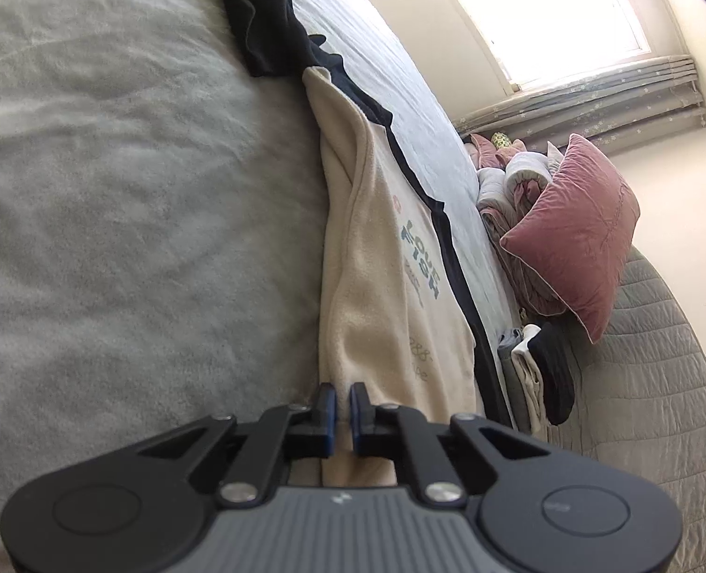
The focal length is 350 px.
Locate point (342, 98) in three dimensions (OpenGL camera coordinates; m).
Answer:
(-0.006, 0.126, -0.210)

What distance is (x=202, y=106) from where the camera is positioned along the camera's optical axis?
0.506 ft

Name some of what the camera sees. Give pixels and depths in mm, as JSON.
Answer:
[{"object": "dark garment", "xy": [275, 30], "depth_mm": 233}, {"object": "grey bed cover", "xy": [111, 212], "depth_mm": 98}, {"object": "pink cushion", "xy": [579, 231], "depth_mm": 801}]

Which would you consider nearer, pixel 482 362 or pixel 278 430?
pixel 278 430

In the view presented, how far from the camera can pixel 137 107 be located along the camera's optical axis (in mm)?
119

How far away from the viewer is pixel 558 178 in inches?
35.28

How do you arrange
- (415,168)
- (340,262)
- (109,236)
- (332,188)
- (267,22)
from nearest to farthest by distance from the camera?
(109,236) → (340,262) → (332,188) → (267,22) → (415,168)

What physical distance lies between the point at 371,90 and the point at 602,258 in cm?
75.9

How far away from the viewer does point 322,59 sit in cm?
30.2

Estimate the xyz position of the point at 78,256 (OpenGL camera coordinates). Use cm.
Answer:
(-8.5, 1.1, -8.4)

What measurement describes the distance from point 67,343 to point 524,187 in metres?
1.119

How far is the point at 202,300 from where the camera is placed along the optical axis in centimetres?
12.4

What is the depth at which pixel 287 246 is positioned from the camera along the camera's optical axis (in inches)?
7.05

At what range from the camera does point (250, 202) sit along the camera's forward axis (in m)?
0.165

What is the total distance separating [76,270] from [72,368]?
1.20 inches

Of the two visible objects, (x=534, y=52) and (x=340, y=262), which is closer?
(x=340, y=262)

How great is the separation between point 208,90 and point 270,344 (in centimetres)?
14.4

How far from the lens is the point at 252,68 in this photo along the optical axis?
0.675 ft
